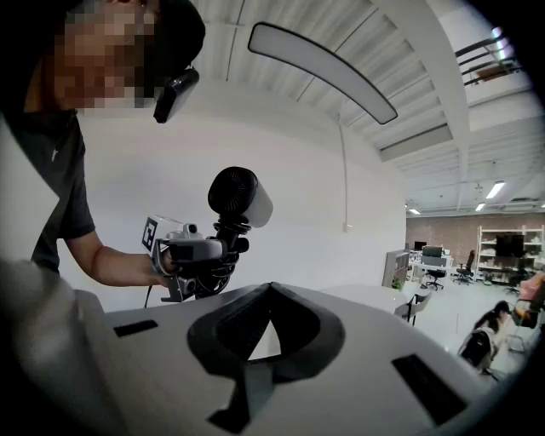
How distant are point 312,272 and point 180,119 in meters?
1.277

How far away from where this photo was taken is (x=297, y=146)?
2.560 feet

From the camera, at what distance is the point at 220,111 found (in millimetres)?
590

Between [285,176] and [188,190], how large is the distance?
1.791 feet

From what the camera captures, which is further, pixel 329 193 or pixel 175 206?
pixel 329 193

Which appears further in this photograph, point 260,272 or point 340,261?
point 340,261

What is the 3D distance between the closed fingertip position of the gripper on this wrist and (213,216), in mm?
595

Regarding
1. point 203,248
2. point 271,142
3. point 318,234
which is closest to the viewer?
point 203,248

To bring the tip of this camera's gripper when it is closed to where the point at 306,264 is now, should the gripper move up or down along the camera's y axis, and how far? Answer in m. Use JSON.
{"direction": "down", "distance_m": 0.260}

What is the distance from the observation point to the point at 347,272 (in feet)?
3.381

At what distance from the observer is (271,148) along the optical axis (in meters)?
0.716

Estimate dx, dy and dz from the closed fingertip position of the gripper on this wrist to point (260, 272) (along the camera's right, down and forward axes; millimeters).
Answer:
(-70, 265, 623)

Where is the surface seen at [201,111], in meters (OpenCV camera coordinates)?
(-0.410, -0.621, 0.549)

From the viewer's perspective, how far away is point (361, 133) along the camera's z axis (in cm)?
104.3

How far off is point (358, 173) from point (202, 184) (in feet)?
4.098

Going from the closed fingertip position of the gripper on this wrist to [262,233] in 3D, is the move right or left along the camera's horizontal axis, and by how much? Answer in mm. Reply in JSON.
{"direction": "left", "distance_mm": 52}

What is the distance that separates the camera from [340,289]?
1.001 meters

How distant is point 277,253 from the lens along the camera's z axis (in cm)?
76.3

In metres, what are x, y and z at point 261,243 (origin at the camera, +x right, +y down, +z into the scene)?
(-0.064, 0.135, 0.724)

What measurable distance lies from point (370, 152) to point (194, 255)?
5.520 feet

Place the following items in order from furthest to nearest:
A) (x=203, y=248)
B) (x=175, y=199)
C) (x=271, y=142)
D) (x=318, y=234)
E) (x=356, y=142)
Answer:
(x=356, y=142) > (x=318, y=234) > (x=271, y=142) > (x=175, y=199) > (x=203, y=248)

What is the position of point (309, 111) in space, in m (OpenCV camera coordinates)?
(0.283, -0.844, 0.807)

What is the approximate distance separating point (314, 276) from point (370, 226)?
2.628 ft

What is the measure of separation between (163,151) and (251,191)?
0.713 m

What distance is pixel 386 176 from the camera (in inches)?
48.35

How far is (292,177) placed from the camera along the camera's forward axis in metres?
0.776

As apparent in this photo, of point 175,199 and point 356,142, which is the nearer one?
point 175,199
